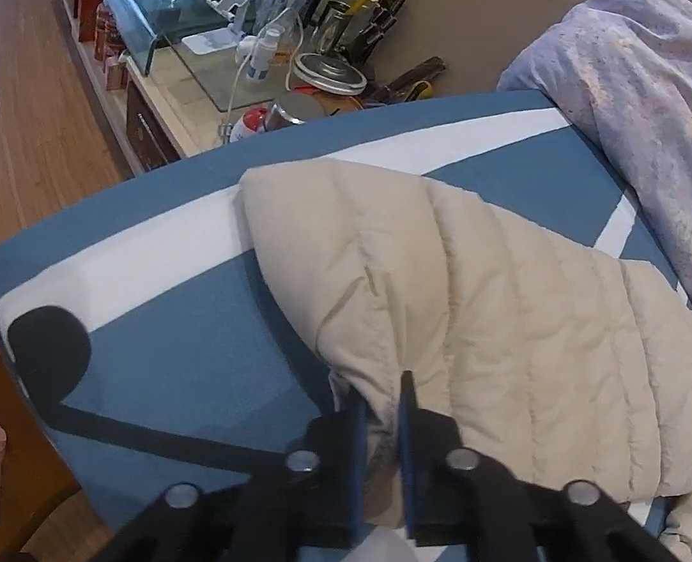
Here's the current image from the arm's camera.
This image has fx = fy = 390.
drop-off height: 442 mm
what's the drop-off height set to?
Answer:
442 mm
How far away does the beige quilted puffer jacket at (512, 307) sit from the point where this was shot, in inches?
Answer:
6.2
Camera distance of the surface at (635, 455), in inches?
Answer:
6.3
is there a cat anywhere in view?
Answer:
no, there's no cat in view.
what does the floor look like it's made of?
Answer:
it looks like wood.
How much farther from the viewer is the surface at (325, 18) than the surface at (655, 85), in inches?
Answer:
12.4
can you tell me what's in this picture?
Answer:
a black gripper is at a beige quilted puffer garment lying on a blue and white surface, with a cluttered counter and a pale patterned cloth in the background.
